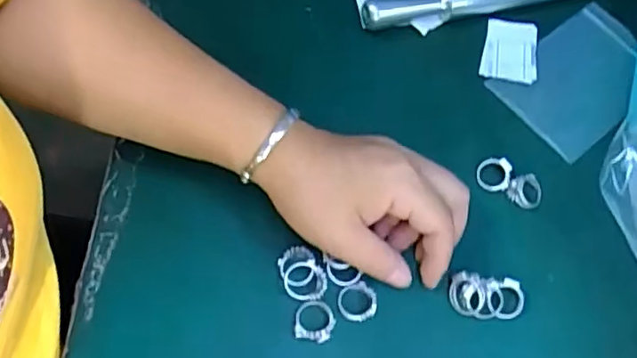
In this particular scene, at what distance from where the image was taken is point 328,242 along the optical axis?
0.326 metres

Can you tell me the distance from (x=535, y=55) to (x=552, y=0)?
0.193ft

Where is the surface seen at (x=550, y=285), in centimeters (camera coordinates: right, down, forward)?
(14.1, 6.5, 35.8)

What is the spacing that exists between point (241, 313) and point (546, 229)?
0.196 m

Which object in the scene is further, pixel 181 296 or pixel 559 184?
pixel 559 184

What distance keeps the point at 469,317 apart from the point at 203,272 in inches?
6.19

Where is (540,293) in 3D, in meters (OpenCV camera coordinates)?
(0.134, 0.069, 0.355)

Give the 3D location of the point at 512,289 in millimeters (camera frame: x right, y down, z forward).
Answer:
(112, 64, 342)

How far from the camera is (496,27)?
1.436ft

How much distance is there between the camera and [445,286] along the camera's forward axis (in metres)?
0.347

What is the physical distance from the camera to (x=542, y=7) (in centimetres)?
44.4

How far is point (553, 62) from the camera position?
1.370 ft

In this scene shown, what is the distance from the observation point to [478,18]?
43.2 centimetres

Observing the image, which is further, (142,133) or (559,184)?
(559,184)

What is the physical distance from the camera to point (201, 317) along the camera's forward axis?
0.337m

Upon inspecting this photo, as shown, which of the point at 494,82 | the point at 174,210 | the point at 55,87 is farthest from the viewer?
the point at 494,82

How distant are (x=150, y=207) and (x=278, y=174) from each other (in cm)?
9.2

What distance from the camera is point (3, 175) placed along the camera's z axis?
231 millimetres

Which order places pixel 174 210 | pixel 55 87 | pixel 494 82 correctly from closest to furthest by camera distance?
pixel 55 87 → pixel 174 210 → pixel 494 82

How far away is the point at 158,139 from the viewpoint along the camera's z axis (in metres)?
0.338

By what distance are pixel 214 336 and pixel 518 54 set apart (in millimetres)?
281

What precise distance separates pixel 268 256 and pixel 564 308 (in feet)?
0.588

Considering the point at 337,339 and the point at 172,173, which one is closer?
the point at 337,339
